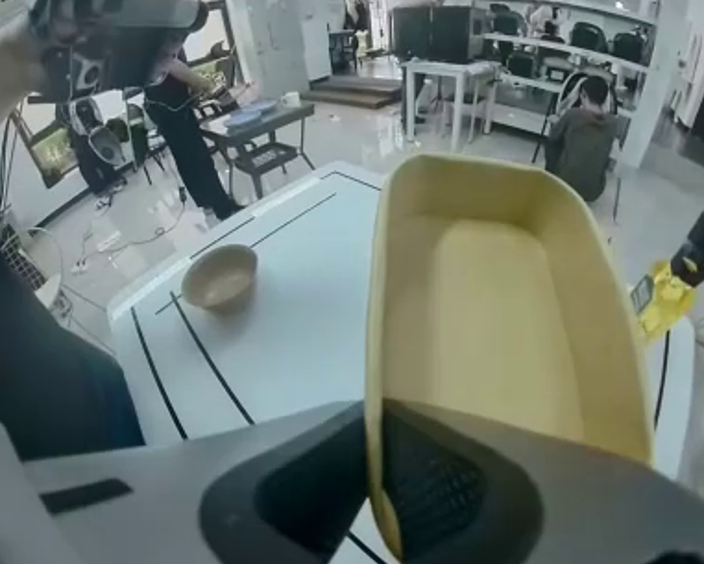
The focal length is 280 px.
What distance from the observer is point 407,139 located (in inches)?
102.46

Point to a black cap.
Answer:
[679, 272]

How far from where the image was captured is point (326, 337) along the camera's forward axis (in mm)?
345

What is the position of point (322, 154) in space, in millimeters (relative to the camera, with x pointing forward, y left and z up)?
(2593, 307, 1257)

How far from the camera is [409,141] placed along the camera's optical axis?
2.563 metres

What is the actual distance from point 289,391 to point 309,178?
1.573 ft

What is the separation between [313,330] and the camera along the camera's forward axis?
0.354 m

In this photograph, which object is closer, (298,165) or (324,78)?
(298,165)

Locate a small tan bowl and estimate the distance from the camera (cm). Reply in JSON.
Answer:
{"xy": [218, 280], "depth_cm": 41.3}

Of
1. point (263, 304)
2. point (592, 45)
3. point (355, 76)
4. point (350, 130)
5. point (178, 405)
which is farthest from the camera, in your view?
point (355, 76)

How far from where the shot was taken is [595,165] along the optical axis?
126.9cm

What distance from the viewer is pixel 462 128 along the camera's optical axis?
2.574m

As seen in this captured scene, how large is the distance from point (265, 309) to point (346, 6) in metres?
6.594

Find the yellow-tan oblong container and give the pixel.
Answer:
[505,309]

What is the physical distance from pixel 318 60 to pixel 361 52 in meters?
1.546

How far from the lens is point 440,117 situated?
2926 millimetres

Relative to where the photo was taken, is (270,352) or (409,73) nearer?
(270,352)

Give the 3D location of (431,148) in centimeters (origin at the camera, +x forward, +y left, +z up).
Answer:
(239.6, -74.2, 126.2)

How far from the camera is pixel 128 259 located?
6.489ft

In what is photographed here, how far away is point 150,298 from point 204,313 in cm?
13.1
